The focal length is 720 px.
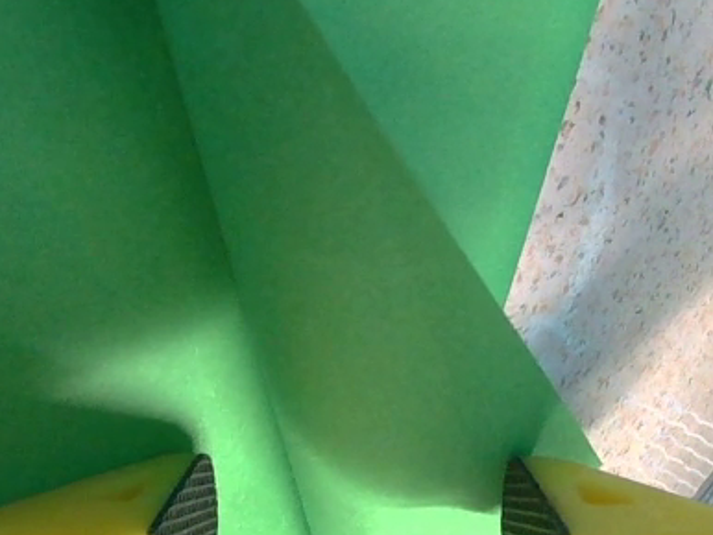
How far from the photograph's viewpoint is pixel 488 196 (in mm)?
121

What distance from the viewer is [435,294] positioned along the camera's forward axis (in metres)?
0.086

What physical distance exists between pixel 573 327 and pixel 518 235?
5.4 cm

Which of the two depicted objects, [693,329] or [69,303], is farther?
[693,329]

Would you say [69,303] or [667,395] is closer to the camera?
[69,303]

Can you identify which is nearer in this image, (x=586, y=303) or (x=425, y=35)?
(x=425, y=35)

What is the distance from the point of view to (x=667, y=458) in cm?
34.7

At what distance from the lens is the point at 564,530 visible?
0.071 m

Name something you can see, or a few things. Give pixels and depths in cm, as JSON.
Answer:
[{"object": "sheet", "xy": [366, 154], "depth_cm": 7.6}]

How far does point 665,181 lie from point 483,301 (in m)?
0.118

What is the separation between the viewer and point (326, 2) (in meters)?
0.079

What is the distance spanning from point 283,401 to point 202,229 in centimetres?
3.0

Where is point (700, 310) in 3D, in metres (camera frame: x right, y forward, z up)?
(0.130, 0.272, -0.016)

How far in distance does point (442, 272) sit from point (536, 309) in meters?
0.077

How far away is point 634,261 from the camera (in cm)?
19.2

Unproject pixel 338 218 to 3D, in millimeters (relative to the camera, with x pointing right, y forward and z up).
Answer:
(-2, 77, 5)

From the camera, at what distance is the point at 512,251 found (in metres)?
0.136

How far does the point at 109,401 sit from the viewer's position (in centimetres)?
7.9
